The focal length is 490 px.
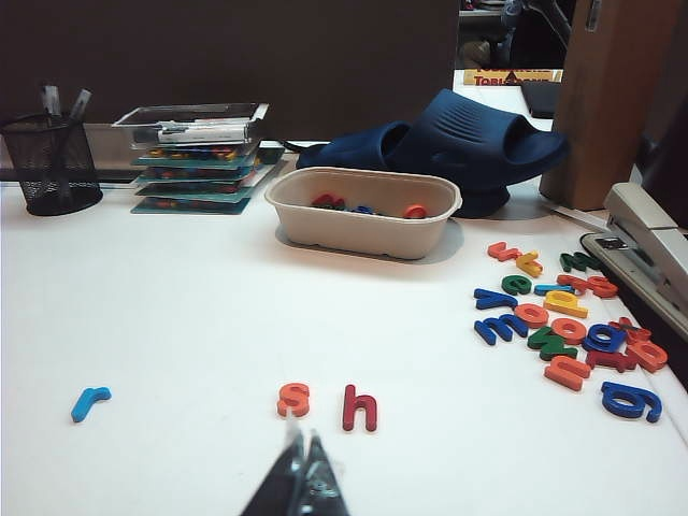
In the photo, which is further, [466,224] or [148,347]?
[466,224]

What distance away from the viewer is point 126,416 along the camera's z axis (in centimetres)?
30.0

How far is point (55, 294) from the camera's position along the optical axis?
421 mm

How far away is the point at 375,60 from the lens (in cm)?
65.7

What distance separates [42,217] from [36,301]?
191mm

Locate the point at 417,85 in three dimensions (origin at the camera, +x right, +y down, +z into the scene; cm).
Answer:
(9.2, -23.4, 66.9)

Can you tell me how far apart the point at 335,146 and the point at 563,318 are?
0.347 m

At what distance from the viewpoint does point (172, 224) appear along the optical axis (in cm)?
53.8

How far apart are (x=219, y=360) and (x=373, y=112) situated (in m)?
0.464

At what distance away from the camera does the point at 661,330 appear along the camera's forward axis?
360mm

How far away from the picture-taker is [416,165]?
52.9 centimetres

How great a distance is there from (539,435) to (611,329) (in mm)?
120

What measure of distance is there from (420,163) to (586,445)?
1.082 feet

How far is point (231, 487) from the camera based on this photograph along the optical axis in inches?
10.09

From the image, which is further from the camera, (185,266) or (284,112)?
(284,112)

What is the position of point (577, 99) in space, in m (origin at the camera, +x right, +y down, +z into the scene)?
(0.235, -0.162, 0.509)

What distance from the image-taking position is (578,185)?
20.73 inches

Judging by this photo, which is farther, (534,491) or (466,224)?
(466,224)

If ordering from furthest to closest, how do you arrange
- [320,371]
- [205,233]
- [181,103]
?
1. [181,103]
2. [205,233]
3. [320,371]

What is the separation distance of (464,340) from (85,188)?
48.1cm

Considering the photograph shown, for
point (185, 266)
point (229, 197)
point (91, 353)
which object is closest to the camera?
point (91, 353)

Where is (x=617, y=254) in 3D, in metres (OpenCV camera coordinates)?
(0.237, -0.002, 0.435)

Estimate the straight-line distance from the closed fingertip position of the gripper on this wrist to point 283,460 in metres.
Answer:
0.188

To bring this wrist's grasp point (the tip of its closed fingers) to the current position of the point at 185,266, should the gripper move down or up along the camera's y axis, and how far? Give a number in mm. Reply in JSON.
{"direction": "up", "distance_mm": 28}

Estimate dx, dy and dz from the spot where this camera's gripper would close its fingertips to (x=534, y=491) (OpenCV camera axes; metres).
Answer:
(0.103, 0.083, 0.155)

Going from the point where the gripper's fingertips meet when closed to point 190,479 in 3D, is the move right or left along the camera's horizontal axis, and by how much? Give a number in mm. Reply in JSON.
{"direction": "left", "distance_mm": 76}

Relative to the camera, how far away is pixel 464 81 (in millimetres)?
1195
